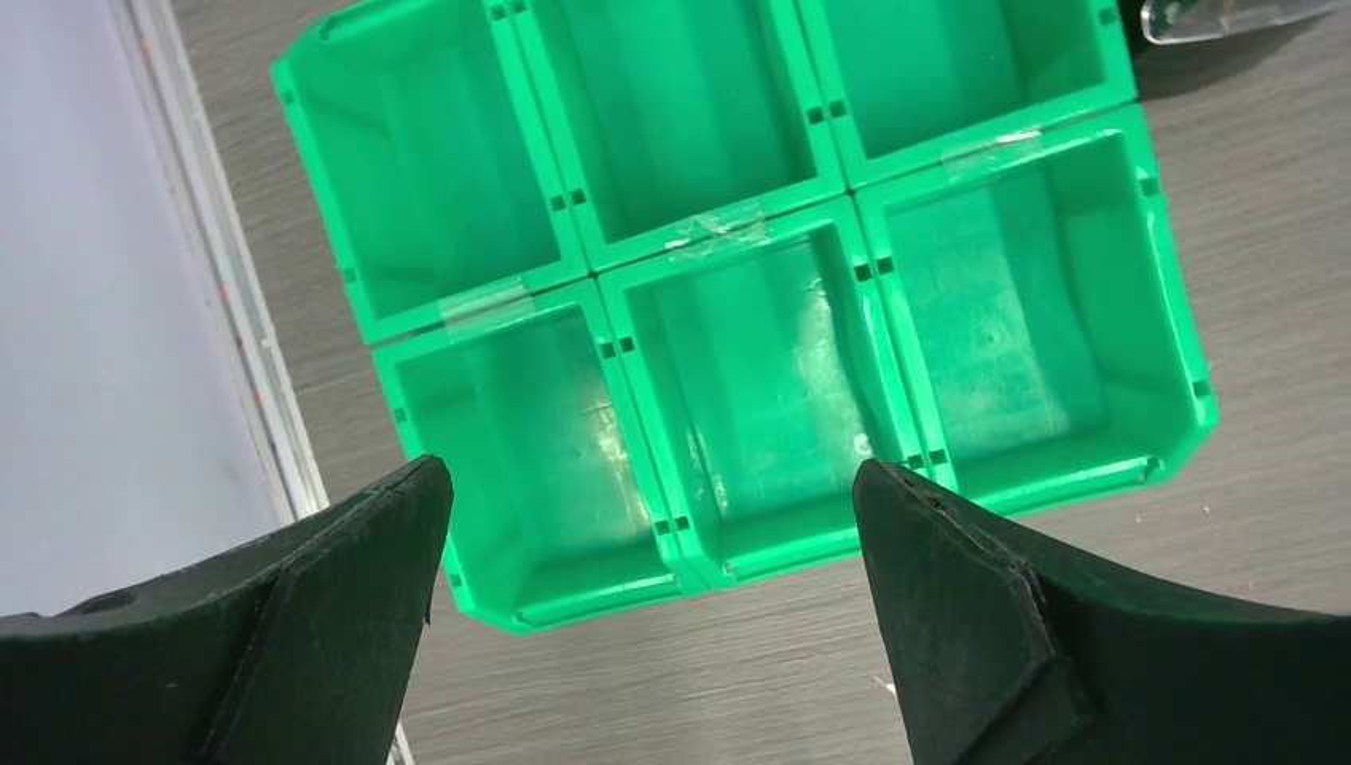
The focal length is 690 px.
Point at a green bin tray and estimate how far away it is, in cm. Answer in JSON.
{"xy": [1025, 258], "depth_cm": 36.4}
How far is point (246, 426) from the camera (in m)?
0.48
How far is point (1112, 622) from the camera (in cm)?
6.5
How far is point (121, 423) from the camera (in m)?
0.40
